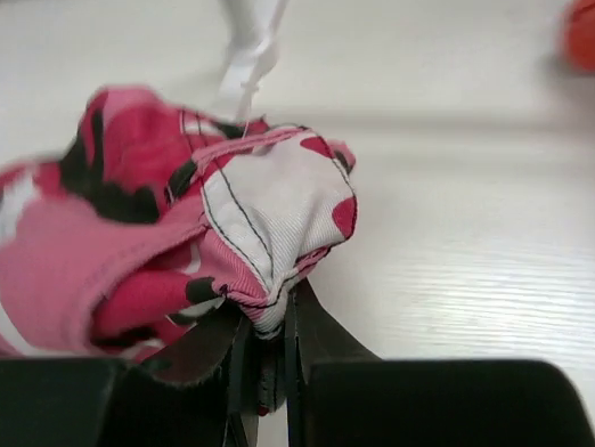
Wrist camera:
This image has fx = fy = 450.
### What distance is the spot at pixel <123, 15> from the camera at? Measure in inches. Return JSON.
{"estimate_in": 26.3}

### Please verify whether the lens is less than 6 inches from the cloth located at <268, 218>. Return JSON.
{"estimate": true}

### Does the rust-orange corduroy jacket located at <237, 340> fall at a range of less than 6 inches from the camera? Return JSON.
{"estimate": null}

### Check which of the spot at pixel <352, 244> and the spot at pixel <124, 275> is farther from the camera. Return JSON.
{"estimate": "spot at pixel <352, 244>"}

